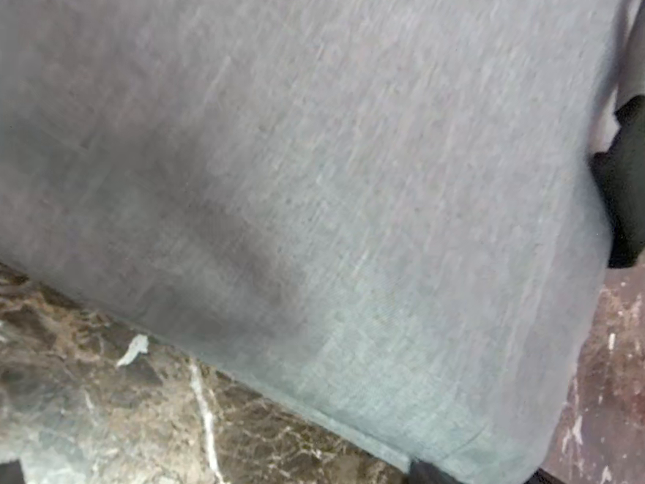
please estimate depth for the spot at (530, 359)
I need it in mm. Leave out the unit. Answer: 196
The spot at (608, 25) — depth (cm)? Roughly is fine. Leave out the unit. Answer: 21
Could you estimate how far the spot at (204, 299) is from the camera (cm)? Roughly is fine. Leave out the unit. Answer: 11
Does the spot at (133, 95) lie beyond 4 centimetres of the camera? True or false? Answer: True.
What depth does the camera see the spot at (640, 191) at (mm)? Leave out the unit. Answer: 226
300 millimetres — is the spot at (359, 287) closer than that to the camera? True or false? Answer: True.
